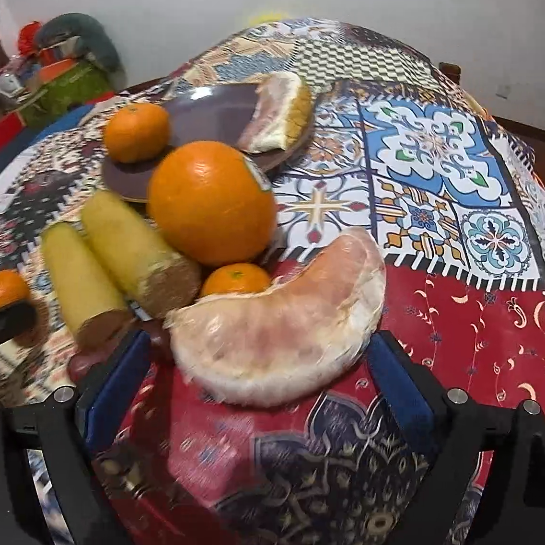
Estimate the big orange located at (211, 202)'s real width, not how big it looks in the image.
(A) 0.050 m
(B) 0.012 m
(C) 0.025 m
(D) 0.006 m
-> A
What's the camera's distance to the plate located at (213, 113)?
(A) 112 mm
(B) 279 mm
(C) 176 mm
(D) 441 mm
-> B
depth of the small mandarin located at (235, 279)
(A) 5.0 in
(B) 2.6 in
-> A
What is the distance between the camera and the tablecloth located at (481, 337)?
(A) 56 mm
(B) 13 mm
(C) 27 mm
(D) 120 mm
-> D
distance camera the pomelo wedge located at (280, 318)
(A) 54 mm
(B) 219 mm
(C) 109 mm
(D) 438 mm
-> C
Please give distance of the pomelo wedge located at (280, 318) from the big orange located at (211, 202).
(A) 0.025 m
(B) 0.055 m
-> B
